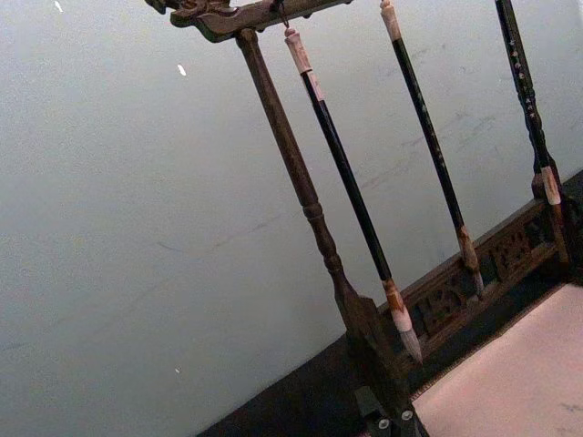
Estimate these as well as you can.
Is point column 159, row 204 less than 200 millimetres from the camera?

No.

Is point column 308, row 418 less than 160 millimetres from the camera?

No.

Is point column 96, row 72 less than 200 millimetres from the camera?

No.

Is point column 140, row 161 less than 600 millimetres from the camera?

Yes.

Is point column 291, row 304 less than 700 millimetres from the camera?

Yes.

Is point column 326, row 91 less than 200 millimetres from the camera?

No.

